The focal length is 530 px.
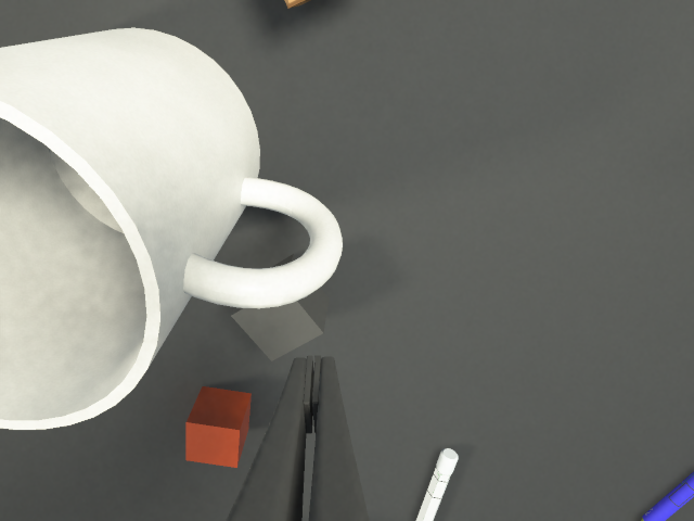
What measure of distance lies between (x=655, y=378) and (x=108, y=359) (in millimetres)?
231

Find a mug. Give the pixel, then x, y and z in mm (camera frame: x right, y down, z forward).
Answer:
(159, 190), at (-41, -16, 118)

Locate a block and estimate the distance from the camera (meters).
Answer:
(284, 321), 0.210 meters

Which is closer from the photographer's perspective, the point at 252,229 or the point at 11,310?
the point at 11,310

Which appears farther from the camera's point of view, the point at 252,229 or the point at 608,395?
the point at 608,395

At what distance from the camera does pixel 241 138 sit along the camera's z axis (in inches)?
7.15

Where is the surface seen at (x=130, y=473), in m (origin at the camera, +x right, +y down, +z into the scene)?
(-0.119, 0.117, 0.294)

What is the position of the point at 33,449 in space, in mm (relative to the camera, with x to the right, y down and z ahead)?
(-170, 103, 289)

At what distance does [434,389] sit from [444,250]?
2.91 inches

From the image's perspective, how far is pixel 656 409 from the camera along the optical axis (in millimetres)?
253

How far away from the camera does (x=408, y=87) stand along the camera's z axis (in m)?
0.19

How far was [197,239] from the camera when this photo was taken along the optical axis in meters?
0.14

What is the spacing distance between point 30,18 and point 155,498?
0.25 metres

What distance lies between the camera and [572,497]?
0.930 feet

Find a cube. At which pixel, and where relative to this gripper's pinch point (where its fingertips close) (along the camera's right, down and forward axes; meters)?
(218, 427), offset (-0.049, 0.046, 0.097)

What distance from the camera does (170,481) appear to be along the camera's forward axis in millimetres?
295

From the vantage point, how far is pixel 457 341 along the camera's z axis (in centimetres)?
24.2

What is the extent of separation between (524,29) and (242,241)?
0.13 meters

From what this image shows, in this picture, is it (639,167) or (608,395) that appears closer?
(639,167)

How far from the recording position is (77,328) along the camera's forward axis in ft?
0.55
